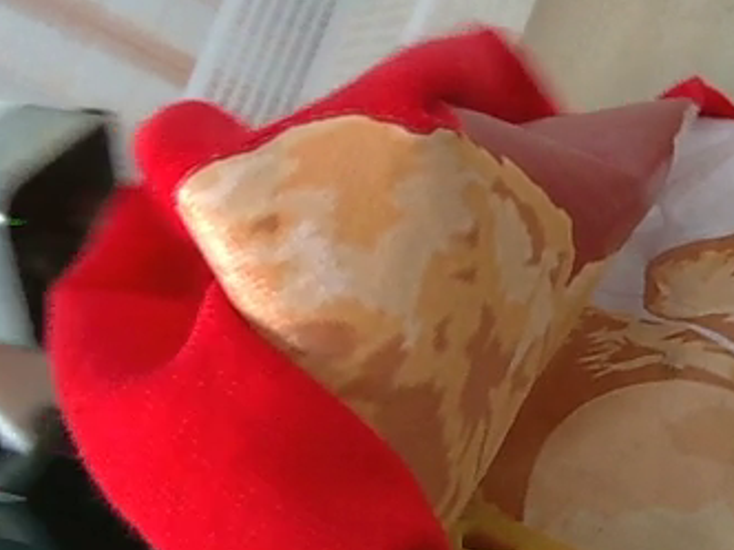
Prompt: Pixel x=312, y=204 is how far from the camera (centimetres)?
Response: 7.0 cm

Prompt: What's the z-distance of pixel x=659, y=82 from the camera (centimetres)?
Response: 46.3 cm

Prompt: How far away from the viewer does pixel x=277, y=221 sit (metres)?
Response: 0.070 m

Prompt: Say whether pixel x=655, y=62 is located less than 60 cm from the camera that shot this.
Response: Yes

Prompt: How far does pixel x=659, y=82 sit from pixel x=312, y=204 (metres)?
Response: 0.437 m

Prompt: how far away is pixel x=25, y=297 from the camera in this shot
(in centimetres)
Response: 18.2 cm

